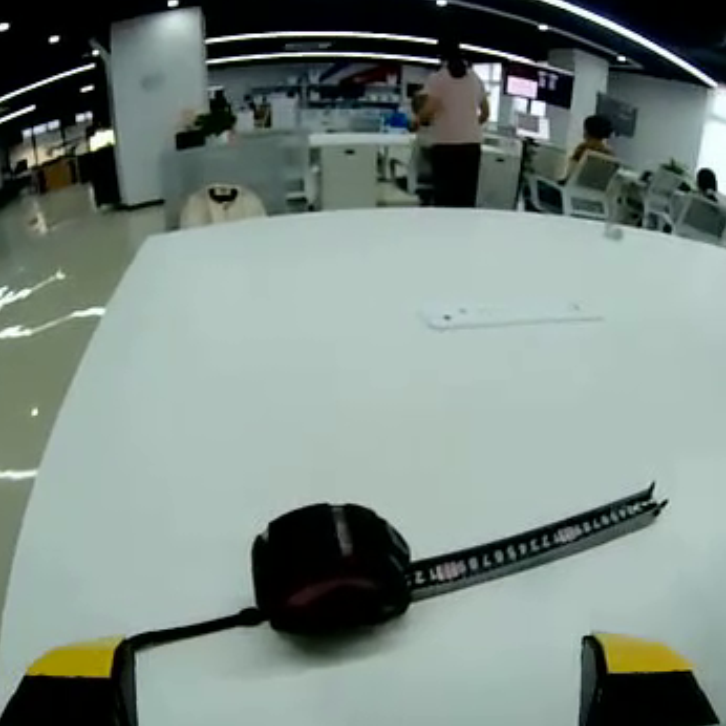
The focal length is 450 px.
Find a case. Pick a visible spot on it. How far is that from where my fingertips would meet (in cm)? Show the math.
Where the fingertips would meet: pixel (389, 636), depth ≈ 11.6 cm
Case: pixel (332, 565), depth ≈ 20.9 cm
Forward = object depth − fingertip depth = 20.9 − 11.6 = 9.3 cm
Right of the fingertips ≈ -2.5 cm
Down from the fingertips ≈ 0.8 cm
Total distance = √(forward² + right² + down²) = √(9.3² + (-2.5)² + 0.8²) = 9.7 cm
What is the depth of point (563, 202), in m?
2.825
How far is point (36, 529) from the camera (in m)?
0.287
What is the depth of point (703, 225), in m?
2.524
